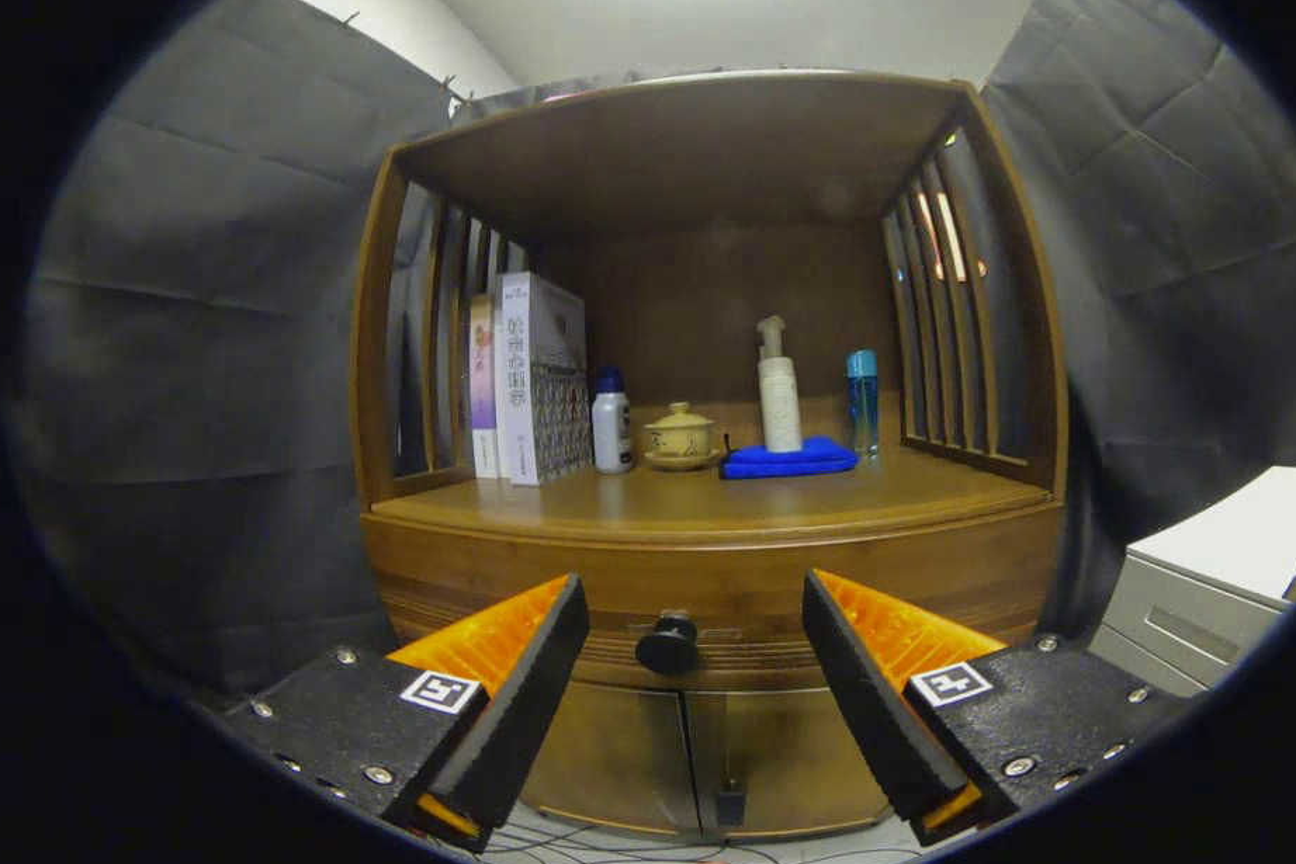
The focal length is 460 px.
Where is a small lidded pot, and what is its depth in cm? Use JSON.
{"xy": [679, 436], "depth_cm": 49.4}
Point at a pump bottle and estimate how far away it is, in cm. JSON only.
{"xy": [778, 388], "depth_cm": 52.3}
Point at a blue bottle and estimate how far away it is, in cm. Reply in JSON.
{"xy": [863, 401], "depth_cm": 50.4}
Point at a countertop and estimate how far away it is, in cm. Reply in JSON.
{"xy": [703, 505], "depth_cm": 34.6}
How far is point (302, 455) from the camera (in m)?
0.656
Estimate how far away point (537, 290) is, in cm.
46.3
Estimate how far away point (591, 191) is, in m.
0.480
